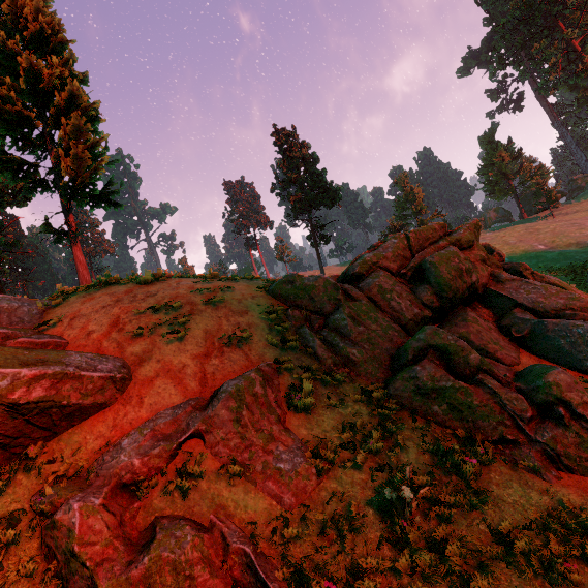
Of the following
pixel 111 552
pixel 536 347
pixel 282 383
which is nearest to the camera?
pixel 111 552

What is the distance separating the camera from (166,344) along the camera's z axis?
748cm

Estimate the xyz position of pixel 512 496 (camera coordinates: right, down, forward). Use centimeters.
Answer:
(372, 347, 583)

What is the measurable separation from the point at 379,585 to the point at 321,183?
133ft

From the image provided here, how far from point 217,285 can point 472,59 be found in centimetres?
9099

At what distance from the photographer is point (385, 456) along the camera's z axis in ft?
20.8

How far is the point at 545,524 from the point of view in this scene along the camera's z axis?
542 cm

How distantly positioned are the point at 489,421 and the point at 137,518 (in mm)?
6627

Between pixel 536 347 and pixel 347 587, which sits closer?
pixel 347 587

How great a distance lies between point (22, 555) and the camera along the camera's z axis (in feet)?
15.3

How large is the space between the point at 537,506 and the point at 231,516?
5.07 metres

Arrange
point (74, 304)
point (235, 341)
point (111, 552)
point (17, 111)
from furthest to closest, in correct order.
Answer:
point (17, 111) → point (74, 304) → point (235, 341) → point (111, 552)

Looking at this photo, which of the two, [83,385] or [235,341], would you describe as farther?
[235,341]

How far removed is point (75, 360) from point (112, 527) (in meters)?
3.13

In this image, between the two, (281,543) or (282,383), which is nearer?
(281,543)

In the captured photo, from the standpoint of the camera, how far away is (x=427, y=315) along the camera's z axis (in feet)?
33.8

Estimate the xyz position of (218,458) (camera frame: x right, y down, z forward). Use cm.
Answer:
(-134, 289, 578)

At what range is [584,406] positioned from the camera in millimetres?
6409

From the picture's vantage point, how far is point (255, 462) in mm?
5748

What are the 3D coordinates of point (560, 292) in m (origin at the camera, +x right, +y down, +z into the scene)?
(8.65, -0.04, 11.14)

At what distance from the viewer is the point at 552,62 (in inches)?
1877

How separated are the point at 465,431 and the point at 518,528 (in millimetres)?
1803

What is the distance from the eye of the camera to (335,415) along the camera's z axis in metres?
6.95
